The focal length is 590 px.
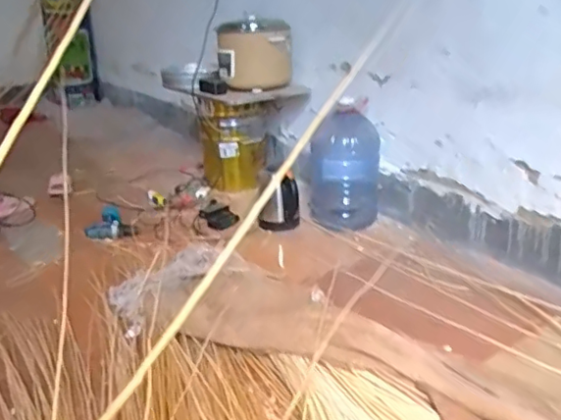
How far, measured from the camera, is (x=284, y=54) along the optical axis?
2.034 m

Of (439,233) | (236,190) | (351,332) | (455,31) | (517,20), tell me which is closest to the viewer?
(351,332)

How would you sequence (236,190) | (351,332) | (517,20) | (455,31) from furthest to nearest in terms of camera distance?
(236,190), (455,31), (517,20), (351,332)

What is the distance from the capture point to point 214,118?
2.181 metres

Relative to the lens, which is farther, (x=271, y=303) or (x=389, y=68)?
(x=389, y=68)

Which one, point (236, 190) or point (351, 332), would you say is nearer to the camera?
point (351, 332)

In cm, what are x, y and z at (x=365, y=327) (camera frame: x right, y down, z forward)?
(18.0, 24.9, 125.1)

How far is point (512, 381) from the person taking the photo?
1.219 meters

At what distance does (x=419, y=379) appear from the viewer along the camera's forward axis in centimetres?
107.3

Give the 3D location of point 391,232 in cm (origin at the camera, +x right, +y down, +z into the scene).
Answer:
(36.5, 7.2, 192.9)

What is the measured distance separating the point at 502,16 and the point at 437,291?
0.701 m

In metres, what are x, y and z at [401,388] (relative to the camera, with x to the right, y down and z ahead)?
(0.216, 0.317, 1.050)

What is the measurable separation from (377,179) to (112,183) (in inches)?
40.87

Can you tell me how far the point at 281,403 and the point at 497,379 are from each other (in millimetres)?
451

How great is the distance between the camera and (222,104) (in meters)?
2.143

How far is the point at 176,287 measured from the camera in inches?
59.65

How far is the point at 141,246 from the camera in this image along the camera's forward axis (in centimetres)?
180.7

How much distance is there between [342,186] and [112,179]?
3.107ft

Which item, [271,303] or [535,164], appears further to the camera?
[535,164]

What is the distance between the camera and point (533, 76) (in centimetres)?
143.5

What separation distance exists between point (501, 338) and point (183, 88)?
54.04 inches

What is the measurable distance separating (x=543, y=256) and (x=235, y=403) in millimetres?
904

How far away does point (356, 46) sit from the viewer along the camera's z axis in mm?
2033
